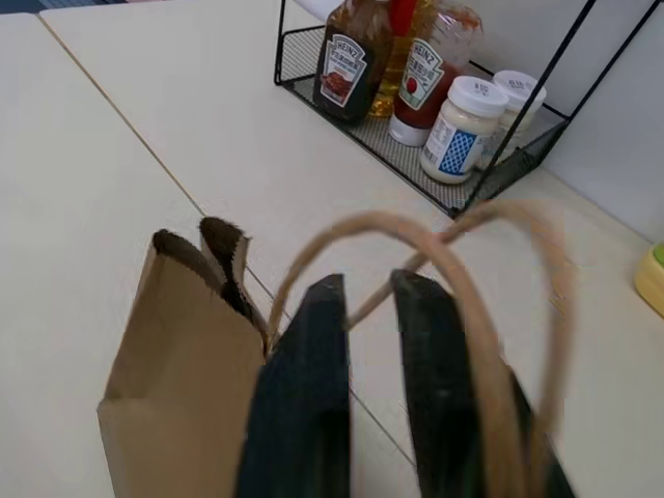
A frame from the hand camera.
Taking depth into account, what's the distance between the surface at [331, 364] and the surface at [106, 136]?
Options: 25.2 cm | 42.9 cm | 124.8 cm | 73.2 cm
42.9 cm
depth check: the surface at [106, 136] beyond the surface at [410, 407]?
Options: No | Yes
Yes
Find the depth of the surface at [331, 364].
Options: 6.4 cm | 11.0 cm
6.4 cm
Length of the straight line joining the surface at [580, 183] and the surface at [410, 407]?
Options: 56.3 cm | 87.4 cm | 135.9 cm
56.3 cm
The surface at [580, 183] — depth?
Options: 24.7 cm | 52.5 cm
52.5 cm
What is the range offset of the surface at [45, 57] behind the surface at [129, 134]?
Options: 4.2 cm | 6.3 cm
6.3 cm
the depth at the surface at [63, 177]?
Options: 7.5 cm | 16.5 cm | 36.1 cm
36.1 cm
